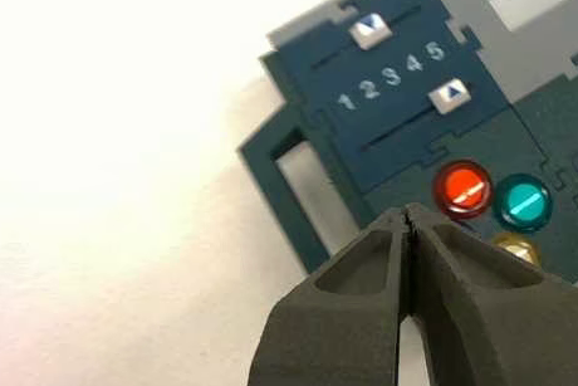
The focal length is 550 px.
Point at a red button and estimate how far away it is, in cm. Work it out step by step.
Position in the image: (463, 190)
Edges: (434, 189), (493, 189)
Size in pixels = 493 - 434 = 59 px
Real size ≈ 3.2 cm
Distance = focal length · real size / size in pixels = 550 · 3.2 / 59 = 29.8 cm
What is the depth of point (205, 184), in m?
0.39
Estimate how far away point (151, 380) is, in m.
0.36
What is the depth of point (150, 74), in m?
0.40
